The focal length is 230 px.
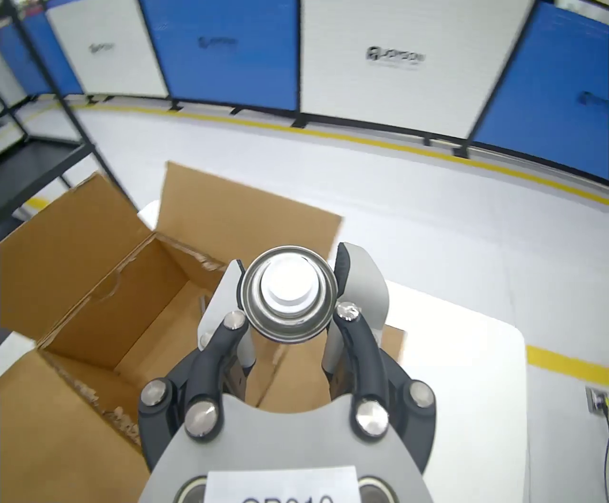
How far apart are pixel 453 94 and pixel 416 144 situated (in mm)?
432

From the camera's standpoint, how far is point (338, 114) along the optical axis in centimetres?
202.8

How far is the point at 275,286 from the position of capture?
107mm

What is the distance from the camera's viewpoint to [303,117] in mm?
2135

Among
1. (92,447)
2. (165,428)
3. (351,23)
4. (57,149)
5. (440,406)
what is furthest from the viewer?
(351,23)

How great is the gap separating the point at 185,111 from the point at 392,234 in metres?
2.361

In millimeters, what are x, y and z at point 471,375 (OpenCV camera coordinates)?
(310, 216, 403)

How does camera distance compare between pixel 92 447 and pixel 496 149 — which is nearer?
pixel 92 447

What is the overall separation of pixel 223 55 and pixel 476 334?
2585mm

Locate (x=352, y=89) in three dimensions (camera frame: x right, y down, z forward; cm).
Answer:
(44.2, -137.3, 182.7)

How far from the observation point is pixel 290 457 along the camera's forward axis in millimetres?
54

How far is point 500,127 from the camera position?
1.671 meters

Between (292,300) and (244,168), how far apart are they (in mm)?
1766

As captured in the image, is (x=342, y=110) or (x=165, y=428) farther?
(x=342, y=110)

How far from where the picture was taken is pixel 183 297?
0.482m

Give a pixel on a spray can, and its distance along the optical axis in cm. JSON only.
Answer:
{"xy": [288, 295], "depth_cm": 10.4}

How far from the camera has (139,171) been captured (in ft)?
5.463

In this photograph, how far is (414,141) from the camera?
1962mm
